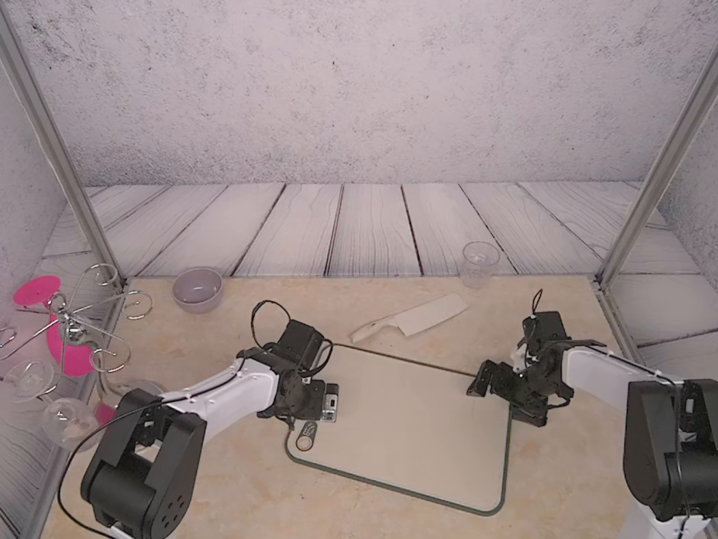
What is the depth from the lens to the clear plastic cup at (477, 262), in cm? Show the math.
Actual size: about 11.4 cm
Edges: (468, 286), (486, 239)
Size in the image = sqrt((486 - 468)^2 + (286 - 239)^2) = 50 px
Focal length: about 520 px
Distance from the camera = focal length * actual size / size in the image = 520 * 11.4 / 50 = 118.6 cm
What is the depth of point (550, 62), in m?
0.90
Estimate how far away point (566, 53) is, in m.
0.89
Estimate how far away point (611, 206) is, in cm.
112.6
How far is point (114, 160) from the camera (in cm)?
103.6
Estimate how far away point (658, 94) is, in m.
0.94
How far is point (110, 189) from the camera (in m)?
1.09
